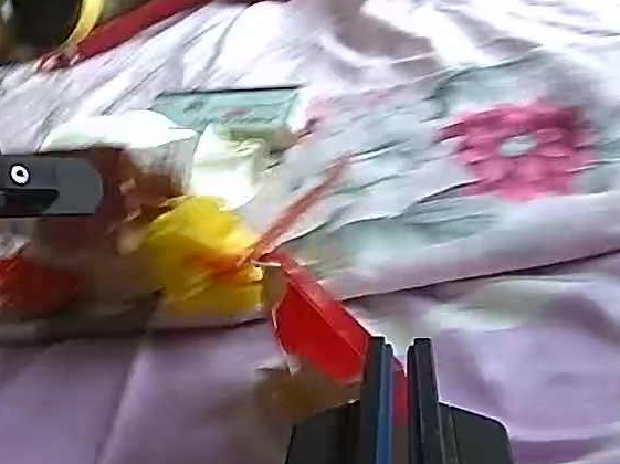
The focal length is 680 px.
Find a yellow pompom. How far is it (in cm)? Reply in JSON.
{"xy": [196, 240], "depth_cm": 25.8}
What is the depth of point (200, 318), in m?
0.273
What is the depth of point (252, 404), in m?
0.238
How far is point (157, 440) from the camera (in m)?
0.229
